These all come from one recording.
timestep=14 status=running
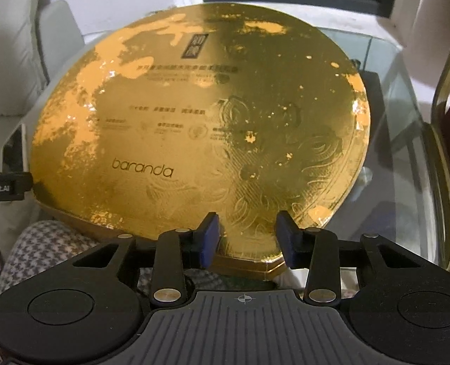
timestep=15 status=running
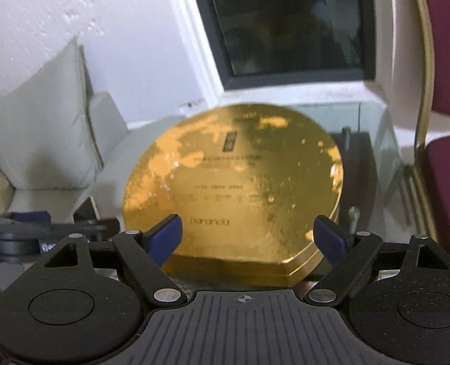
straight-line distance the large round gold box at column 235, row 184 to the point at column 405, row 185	0.36 m
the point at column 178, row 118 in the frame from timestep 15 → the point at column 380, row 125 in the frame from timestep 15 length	0.58 m
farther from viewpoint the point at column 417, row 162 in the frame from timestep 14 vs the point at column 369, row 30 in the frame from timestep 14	the point at column 369, row 30 in the frame from timestep 14
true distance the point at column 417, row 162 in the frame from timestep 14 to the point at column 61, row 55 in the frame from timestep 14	0.86 m
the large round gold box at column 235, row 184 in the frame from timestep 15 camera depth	0.41 m
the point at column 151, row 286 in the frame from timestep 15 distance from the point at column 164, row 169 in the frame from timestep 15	0.42 m
